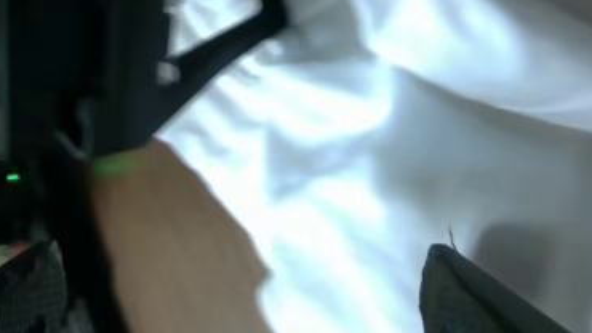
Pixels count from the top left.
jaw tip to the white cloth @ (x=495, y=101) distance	85 mm
